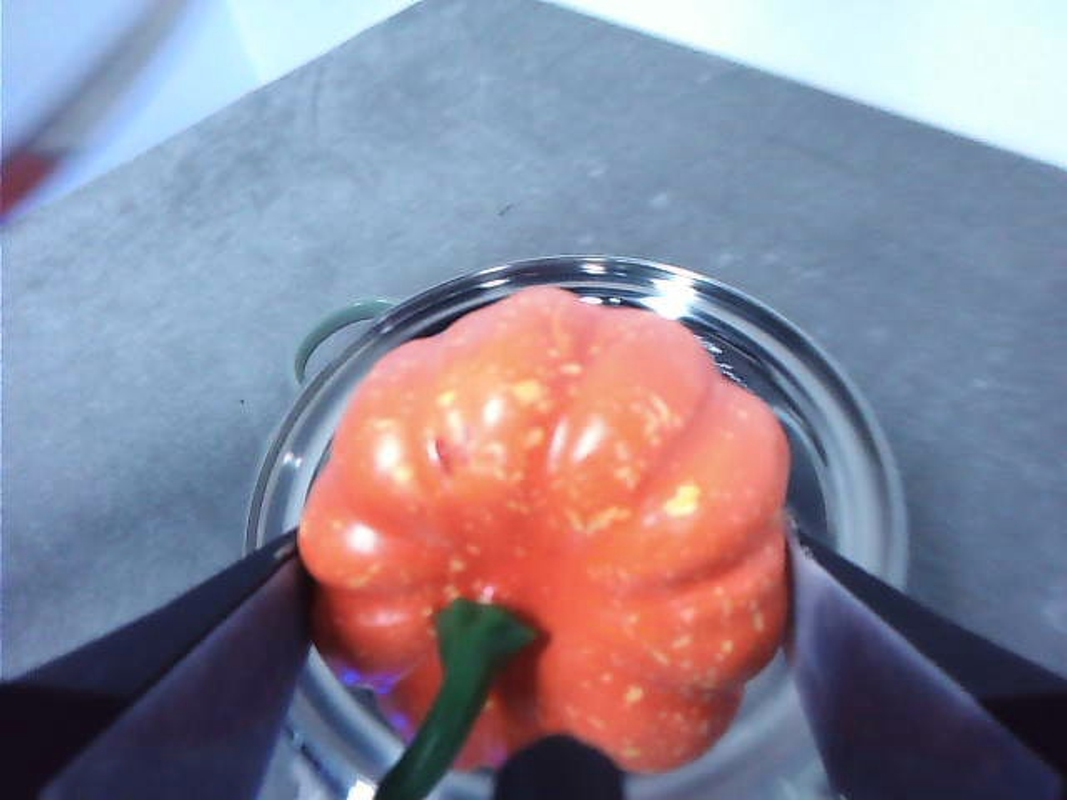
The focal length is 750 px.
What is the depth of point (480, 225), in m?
0.595
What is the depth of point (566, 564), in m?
0.098
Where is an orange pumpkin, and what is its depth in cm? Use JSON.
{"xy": [551, 459], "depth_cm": 9.7}
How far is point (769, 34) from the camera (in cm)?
67.0
